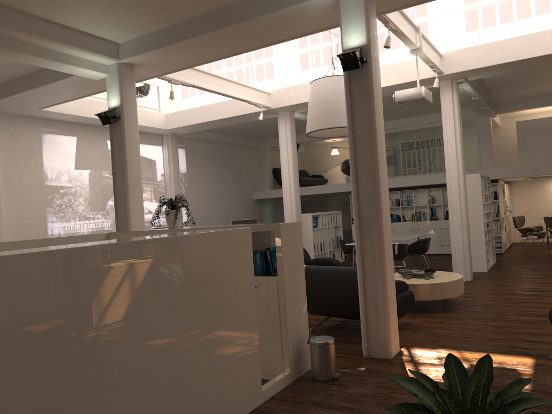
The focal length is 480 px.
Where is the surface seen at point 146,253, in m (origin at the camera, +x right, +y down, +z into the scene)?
(-1.05, 0.38, 3.89)

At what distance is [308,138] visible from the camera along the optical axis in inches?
828

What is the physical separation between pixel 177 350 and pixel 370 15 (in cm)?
492

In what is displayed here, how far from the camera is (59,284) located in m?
3.20

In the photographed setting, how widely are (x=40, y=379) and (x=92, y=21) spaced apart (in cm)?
640

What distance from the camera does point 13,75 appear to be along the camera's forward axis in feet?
33.5

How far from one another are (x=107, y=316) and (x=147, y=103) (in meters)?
13.9

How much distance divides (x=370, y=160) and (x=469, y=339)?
3045 mm

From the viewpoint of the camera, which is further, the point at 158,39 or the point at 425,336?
the point at 158,39

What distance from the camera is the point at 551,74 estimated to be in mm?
13346

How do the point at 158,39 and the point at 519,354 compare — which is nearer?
the point at 519,354

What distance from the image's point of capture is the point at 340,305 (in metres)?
7.51

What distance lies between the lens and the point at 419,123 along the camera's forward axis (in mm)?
18538

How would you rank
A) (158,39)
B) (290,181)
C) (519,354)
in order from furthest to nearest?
(290,181) > (158,39) > (519,354)

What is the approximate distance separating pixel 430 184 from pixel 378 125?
1187cm

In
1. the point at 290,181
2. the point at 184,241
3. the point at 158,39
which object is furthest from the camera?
the point at 290,181

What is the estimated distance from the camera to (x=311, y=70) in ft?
46.9

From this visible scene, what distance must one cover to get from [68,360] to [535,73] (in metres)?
13.8

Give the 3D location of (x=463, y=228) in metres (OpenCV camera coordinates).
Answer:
(4.63, 0.54, 11.81)

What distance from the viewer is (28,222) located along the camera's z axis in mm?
12453

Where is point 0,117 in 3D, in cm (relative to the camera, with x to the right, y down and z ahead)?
(-691, -224, 1200)

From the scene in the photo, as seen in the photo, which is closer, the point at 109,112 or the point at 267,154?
the point at 109,112

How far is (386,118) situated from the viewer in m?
18.6
